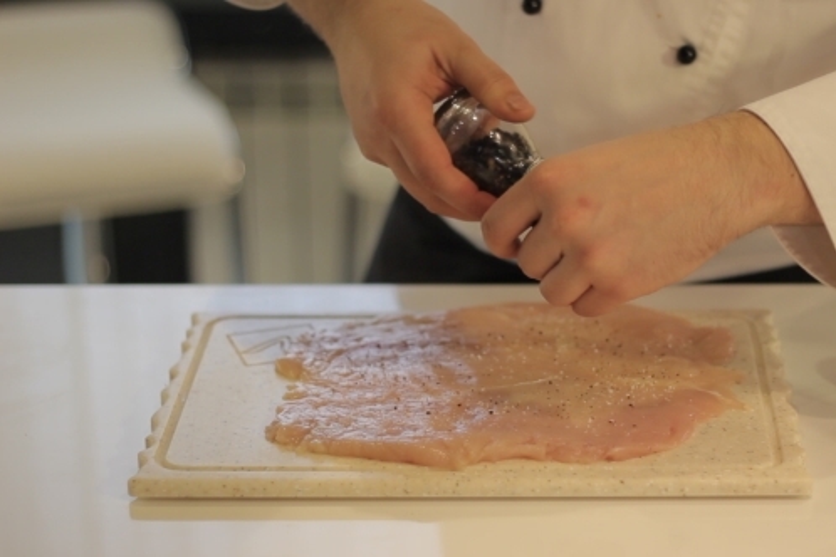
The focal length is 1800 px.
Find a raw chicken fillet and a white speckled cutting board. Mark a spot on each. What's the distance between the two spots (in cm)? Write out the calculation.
Raw chicken fillet: at (504, 385), depth ≈ 107.3 cm
White speckled cutting board: at (261, 467), depth ≈ 99.8 cm
Offset across the image ≈ 14.2 cm
Depth offset = 107.3 - 99.8 = 7.5 cm
Straight-line distance = √(offset across the image² + depth offset²) = √(14.2² + 7.5²) = 16.1 cm
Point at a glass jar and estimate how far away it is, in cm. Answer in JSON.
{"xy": [484, 143], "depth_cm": 104.7}
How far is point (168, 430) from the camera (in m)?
1.03
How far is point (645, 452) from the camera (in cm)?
100.1
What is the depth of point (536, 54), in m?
1.21
